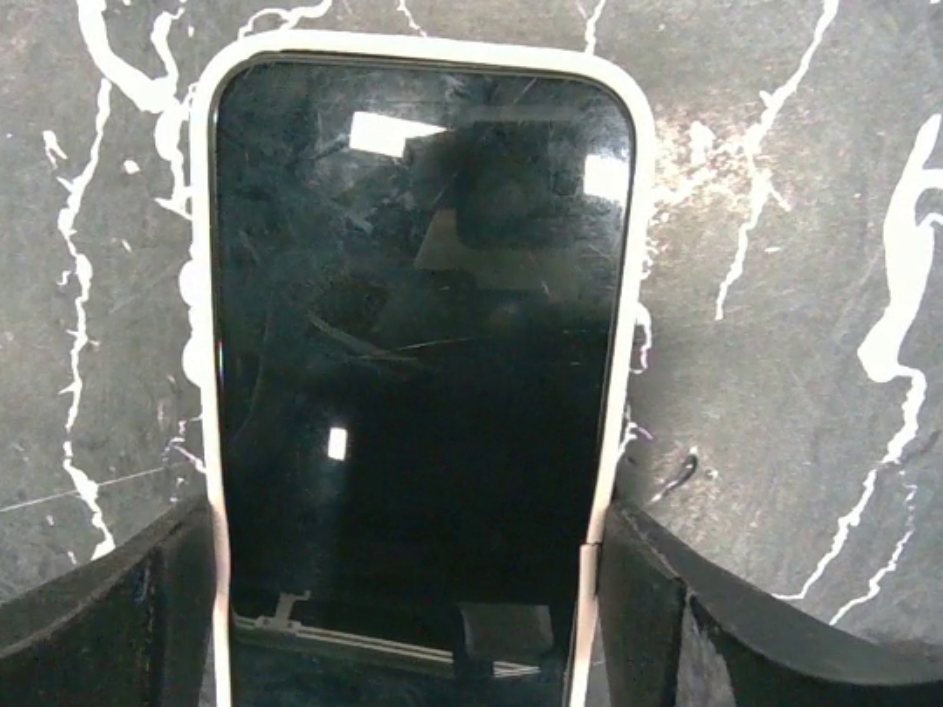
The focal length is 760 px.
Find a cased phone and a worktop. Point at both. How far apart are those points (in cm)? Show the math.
Cased phone: pixel (421, 348), depth ≈ 13.2 cm
Worktop: pixel (849, 264), depth ≈ 13.4 cm
Difference across the image ≈ 7.8 cm
Depth difference = 13.4 - 13.2 = 0.2 cm
Straight-line distance = sqrt(difference across the image^2 + depth difference^2) = sqrt(7.8^2 + 0.2^2) = 7.8 cm
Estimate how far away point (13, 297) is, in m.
0.14
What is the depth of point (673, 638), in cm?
7.9
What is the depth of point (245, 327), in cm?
13.3
